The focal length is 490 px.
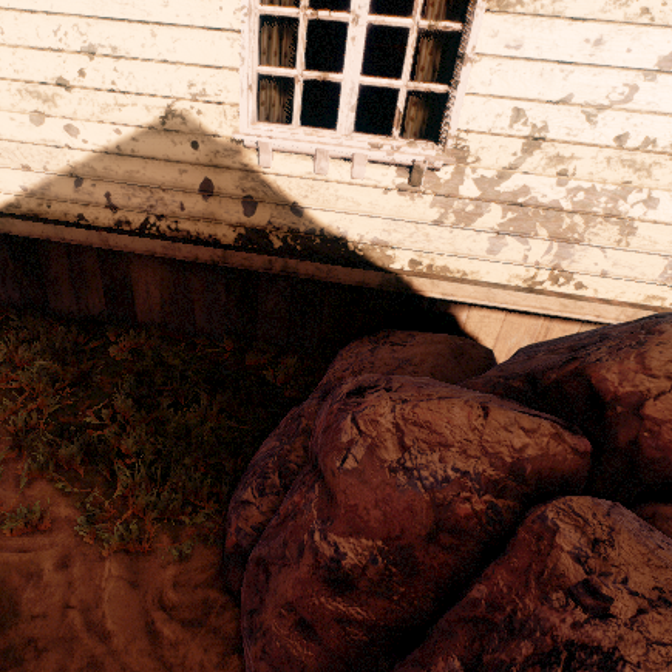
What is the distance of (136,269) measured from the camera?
4.14m

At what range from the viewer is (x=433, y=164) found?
327 cm

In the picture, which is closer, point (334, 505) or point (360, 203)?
point (334, 505)

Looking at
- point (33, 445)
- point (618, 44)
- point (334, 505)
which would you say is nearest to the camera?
point (334, 505)

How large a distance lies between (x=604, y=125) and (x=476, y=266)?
3.76 feet

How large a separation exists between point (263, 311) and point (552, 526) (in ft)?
10.3

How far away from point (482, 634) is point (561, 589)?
0.83ft

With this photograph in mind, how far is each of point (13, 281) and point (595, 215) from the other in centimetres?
482

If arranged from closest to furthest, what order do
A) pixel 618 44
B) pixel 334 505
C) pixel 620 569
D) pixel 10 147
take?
pixel 620 569, pixel 334 505, pixel 618 44, pixel 10 147

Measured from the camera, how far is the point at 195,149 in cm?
341

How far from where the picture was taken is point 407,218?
3.54 m

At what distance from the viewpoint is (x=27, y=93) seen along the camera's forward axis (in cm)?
330

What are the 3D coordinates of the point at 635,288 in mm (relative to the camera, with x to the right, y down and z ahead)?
(2104, -350, 3688)

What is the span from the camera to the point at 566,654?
1229 mm

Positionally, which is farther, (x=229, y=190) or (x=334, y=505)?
(x=229, y=190)

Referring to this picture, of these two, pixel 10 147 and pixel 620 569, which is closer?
pixel 620 569

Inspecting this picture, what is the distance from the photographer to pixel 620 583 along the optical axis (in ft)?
4.22

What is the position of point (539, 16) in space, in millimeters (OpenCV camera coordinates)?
(1133, -1806, 2830)

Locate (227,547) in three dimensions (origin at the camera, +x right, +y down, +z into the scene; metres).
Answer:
(-0.59, 1.13, 2.66)

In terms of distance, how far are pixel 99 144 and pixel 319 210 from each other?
168 centimetres

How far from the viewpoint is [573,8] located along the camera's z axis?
2.80 m

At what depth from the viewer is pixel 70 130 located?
3416 millimetres

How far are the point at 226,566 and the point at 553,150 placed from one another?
317 cm
